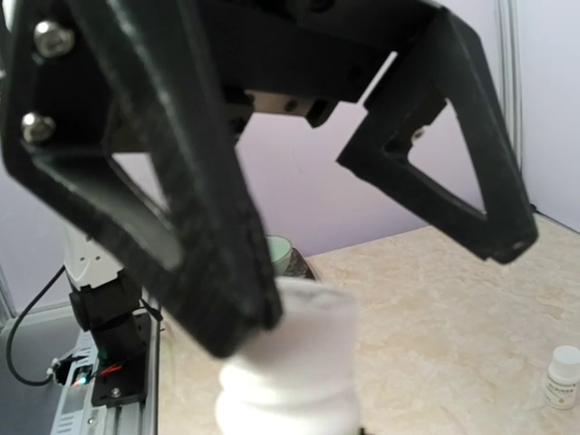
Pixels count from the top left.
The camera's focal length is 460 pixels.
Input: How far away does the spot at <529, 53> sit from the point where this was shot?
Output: Roughly 784mm from the viewpoint.
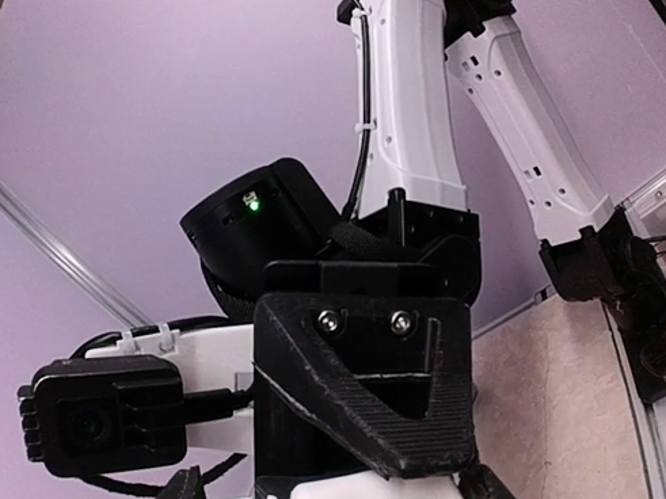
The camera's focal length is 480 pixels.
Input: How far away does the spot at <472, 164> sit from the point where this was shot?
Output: Roughly 610mm from the viewpoint.
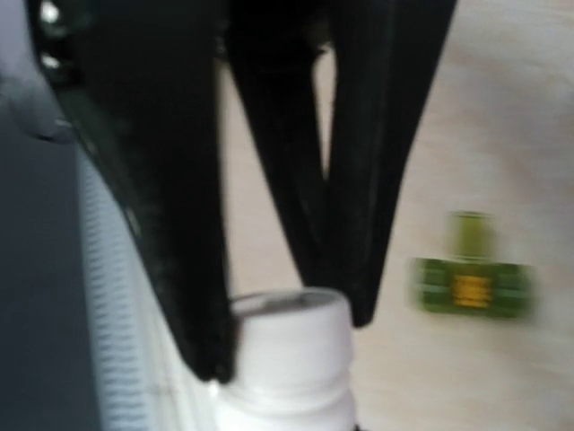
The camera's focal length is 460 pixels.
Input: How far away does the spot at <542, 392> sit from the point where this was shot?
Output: Roughly 288mm from the viewpoint.
